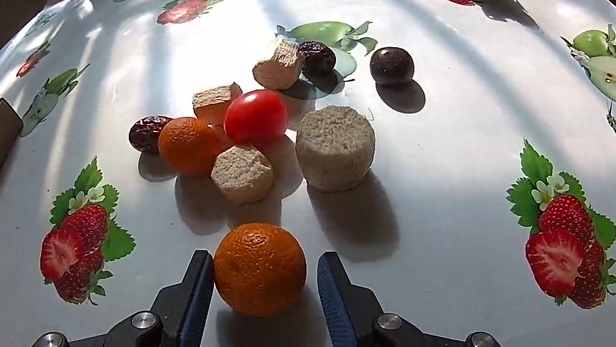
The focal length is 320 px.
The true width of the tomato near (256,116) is 3.2 centimeters.
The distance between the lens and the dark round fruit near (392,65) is 16.0 centimeters.
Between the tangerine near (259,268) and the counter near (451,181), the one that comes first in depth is the tangerine.
